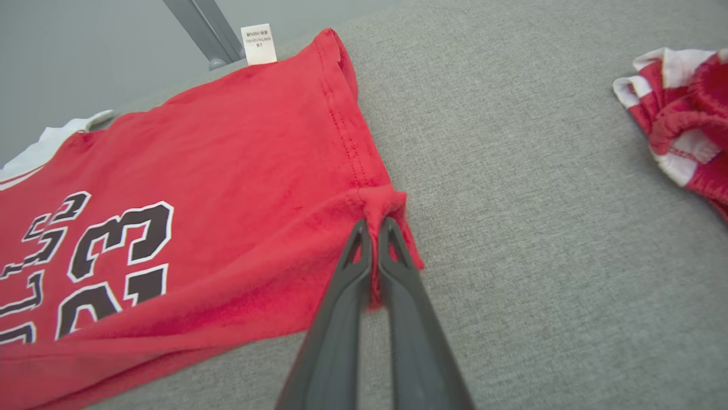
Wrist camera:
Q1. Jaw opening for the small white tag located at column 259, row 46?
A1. About 2.5 centimeters.

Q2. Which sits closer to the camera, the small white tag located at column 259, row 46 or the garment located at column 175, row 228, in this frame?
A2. The garment.

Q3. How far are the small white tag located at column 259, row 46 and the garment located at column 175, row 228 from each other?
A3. About 17.0 centimeters.

